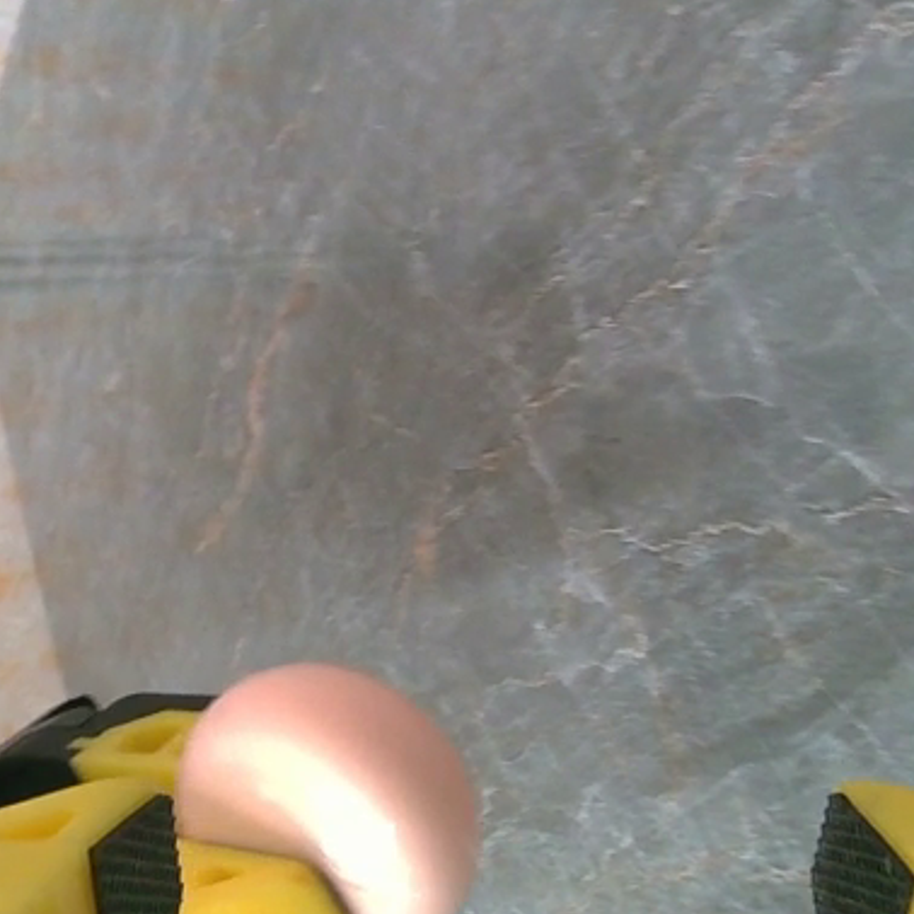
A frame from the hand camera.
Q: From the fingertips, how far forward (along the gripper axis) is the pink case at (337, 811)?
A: 2.9 centimetres
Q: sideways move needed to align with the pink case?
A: Left 2.2 centimetres
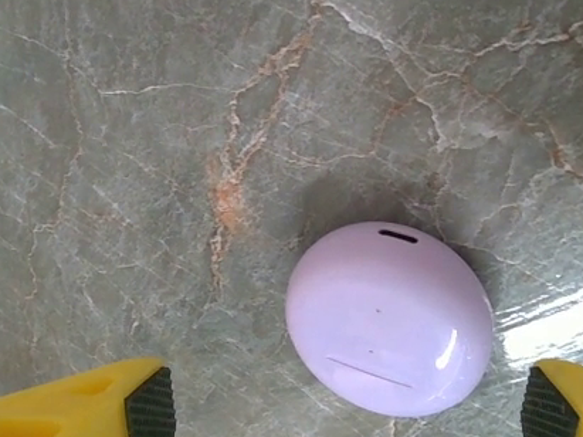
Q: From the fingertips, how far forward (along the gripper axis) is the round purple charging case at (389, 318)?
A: 2.3 centimetres
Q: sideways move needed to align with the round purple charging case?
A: Right 0.9 centimetres
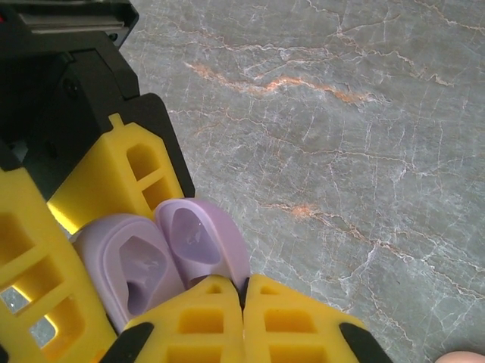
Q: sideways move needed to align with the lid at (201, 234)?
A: Left 1.3 centimetres
